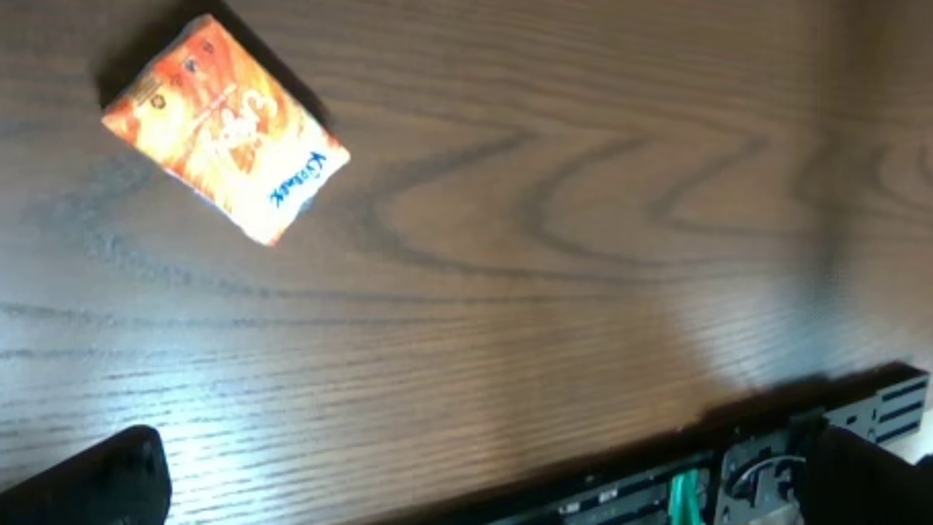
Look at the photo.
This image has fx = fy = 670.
fingers to the orange box at (206,113) forward along the gripper's axis ... 156 mm
TCP aim correction toward the orange box at (206,113) ... Left 96 mm, up 6 mm
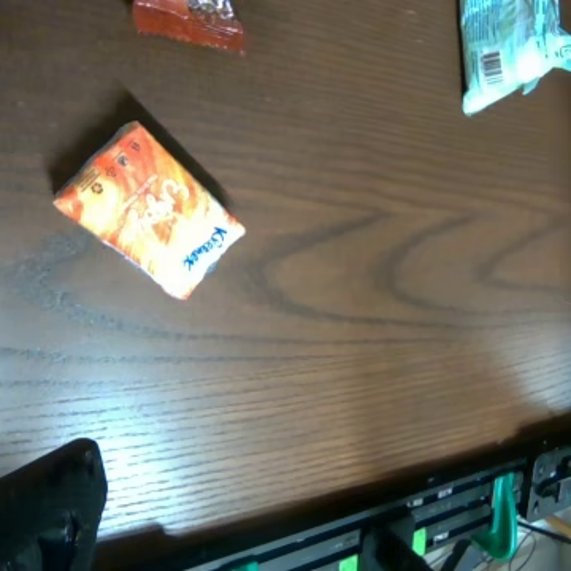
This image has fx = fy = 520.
fingers to the orange box at (134,197) forward along the gripper's axis ... 156 mm
TCP aim correction toward the teal packet at (519,45) ... Right 116 mm, up 67 mm
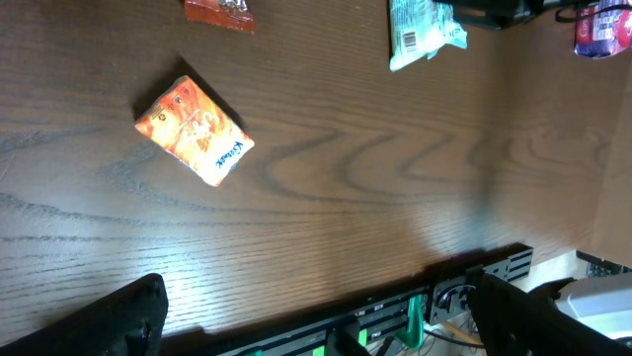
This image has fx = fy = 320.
fingers to the barcode at (409,38) forward along the gripper's axis ... 316 mm
TCP aim correction toward the teal packet at (425,26) ... Right 118 mm, up 68 mm
